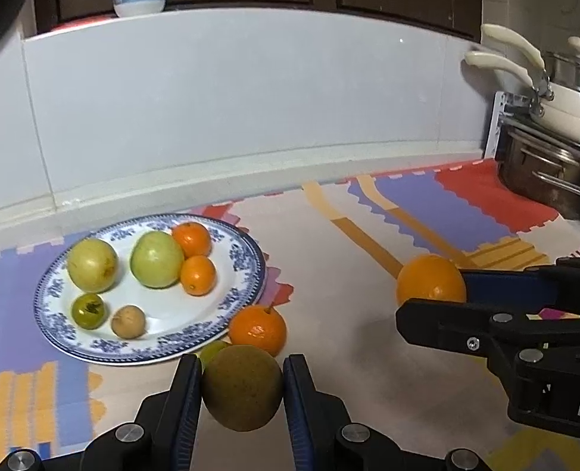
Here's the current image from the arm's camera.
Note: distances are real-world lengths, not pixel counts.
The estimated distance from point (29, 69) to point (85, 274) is 23.1 centimeters.
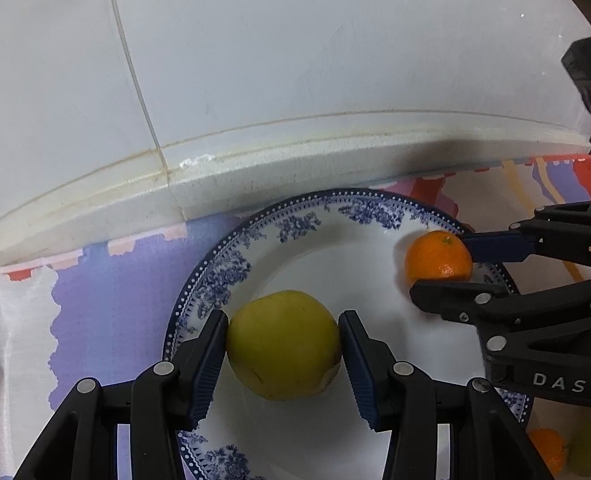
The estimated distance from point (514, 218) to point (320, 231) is 18.8 centimeters.
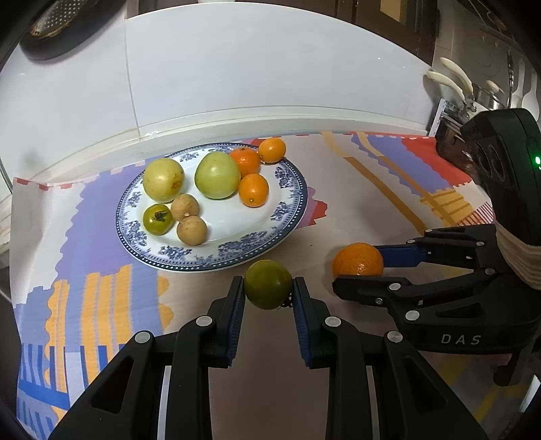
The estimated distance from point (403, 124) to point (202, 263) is 56.2 centimeters.
